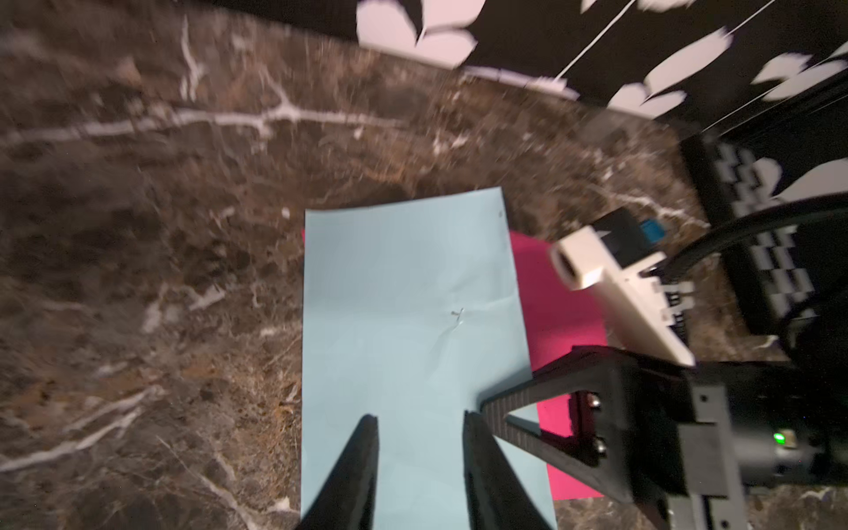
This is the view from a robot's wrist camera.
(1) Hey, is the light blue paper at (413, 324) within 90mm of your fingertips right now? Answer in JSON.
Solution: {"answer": false}
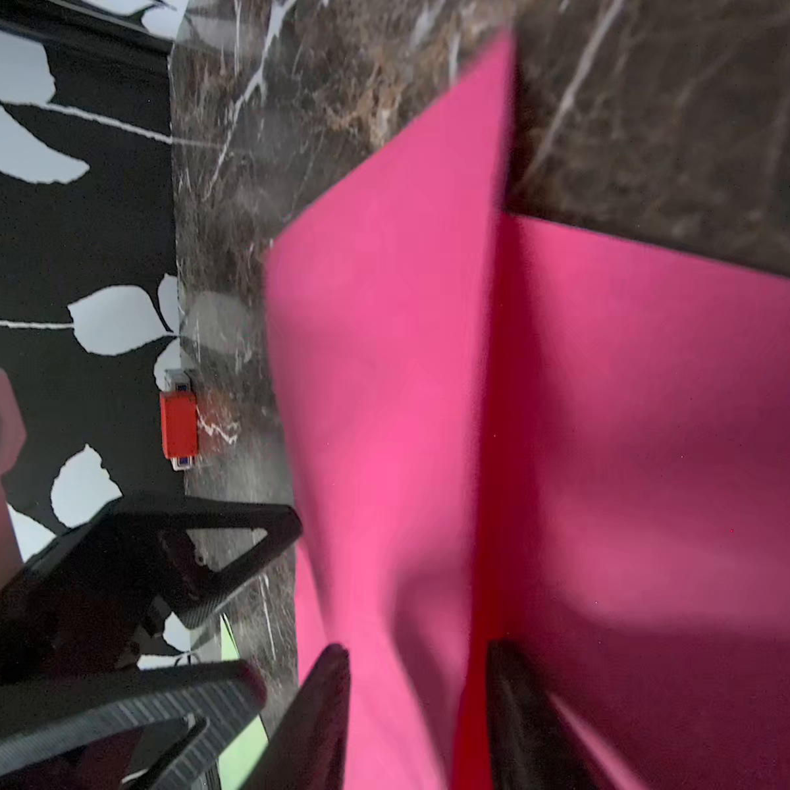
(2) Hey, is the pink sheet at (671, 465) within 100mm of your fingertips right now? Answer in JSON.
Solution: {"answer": true}
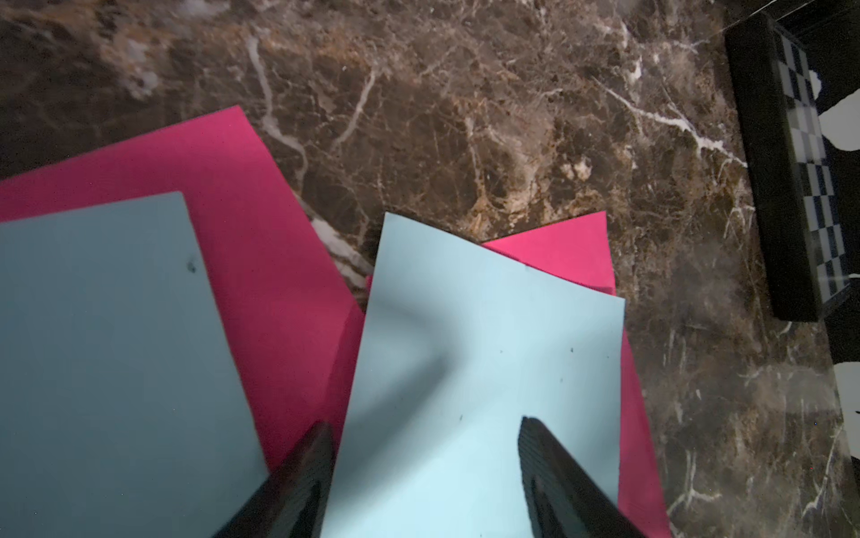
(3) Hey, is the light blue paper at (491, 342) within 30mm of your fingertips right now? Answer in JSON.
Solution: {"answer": false}
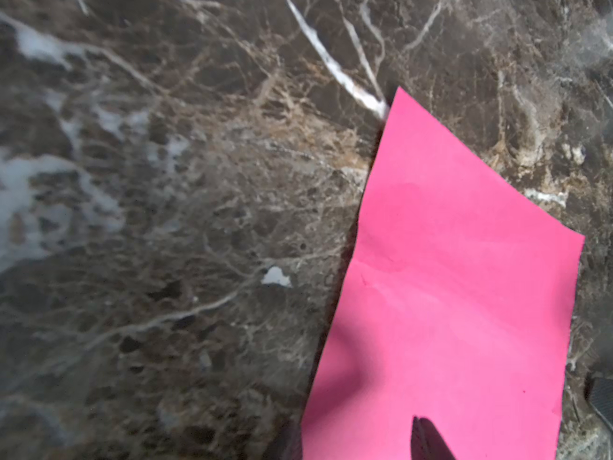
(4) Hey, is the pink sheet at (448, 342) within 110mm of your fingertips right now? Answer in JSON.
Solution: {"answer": true}
